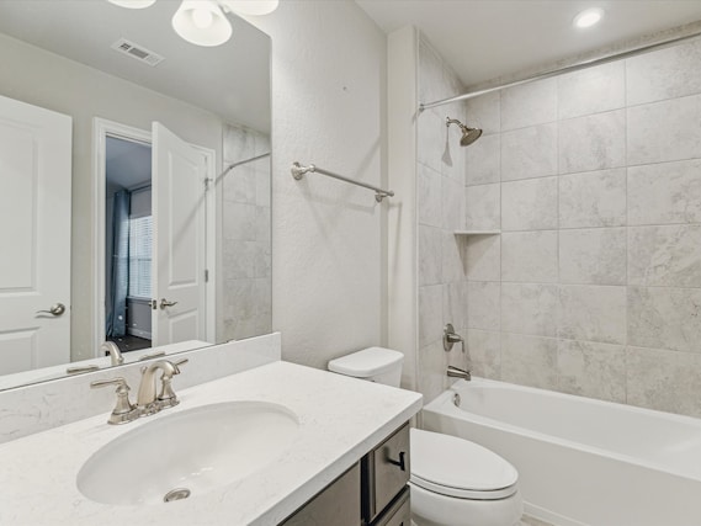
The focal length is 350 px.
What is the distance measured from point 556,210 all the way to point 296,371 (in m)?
1.96

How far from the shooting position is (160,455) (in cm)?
75

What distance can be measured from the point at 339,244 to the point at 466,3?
4.34ft

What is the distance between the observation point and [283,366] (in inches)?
46.2

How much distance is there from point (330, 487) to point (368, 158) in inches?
58.6

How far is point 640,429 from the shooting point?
191 cm

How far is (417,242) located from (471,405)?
1.21 metres

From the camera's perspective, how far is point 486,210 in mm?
2481

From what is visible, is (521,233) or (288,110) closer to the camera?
(288,110)

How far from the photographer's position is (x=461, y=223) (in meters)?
2.47

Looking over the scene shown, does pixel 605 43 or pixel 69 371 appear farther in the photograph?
pixel 605 43

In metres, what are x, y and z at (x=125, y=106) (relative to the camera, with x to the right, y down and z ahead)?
(-0.57, -0.39, 0.88)

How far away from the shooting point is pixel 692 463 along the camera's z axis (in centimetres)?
173

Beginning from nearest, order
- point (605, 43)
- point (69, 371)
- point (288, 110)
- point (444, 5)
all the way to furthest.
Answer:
point (69, 371) < point (288, 110) < point (444, 5) < point (605, 43)

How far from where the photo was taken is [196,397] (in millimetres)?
897

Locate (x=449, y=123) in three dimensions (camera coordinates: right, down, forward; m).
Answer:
(0.61, -0.86, 2.18)

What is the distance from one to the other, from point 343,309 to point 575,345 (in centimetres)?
155

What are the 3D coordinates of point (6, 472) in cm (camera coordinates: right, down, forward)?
(-57, 35, 57)

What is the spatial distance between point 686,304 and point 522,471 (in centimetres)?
124

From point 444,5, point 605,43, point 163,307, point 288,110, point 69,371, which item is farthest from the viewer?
point 605,43

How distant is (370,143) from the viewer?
5.86 feet

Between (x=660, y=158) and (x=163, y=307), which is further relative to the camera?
(x=660, y=158)

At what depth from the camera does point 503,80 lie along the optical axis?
245 centimetres
